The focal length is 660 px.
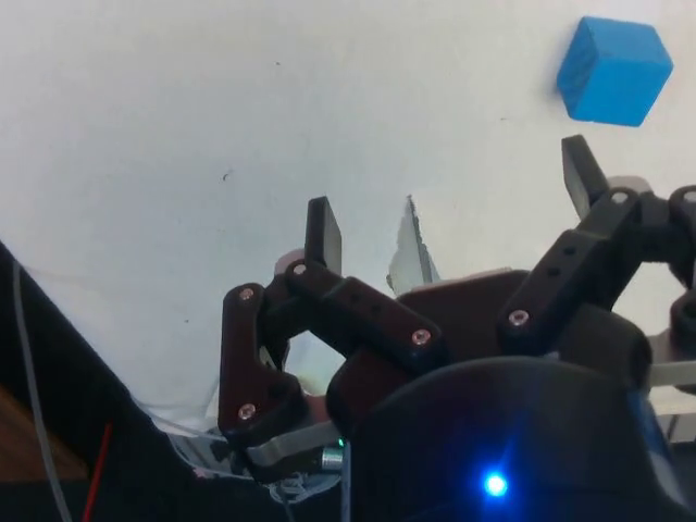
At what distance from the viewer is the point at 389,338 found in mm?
141

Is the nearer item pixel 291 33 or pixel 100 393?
pixel 291 33

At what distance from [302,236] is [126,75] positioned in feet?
0.649

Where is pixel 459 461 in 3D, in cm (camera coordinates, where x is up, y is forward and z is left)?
(-3.0, 10.6, -1.8)

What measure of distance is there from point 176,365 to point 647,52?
22.74 inches

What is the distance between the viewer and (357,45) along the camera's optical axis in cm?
45.5

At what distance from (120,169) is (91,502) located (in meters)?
0.749

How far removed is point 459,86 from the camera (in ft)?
1.562

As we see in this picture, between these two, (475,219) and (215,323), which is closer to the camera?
(475,219)

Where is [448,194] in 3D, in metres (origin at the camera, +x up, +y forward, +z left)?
(0.066, 0.553, -0.082)

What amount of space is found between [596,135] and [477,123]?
0.091m

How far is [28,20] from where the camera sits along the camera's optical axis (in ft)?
1.481

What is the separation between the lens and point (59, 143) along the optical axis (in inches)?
20.78

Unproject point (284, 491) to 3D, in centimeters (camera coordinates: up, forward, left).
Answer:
(-32.2, 97.9, 9.7)

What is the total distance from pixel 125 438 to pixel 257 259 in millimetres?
676

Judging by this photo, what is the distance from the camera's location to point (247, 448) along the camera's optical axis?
149 mm

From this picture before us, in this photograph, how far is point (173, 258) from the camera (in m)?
0.624

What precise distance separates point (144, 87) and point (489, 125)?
257mm

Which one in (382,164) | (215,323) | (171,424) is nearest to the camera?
(382,164)

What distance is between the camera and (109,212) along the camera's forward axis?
58.2 centimetres

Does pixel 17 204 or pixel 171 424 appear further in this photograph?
pixel 171 424

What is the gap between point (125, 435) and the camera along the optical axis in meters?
1.152

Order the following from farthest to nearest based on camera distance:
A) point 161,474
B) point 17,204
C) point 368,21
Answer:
point 161,474
point 17,204
point 368,21
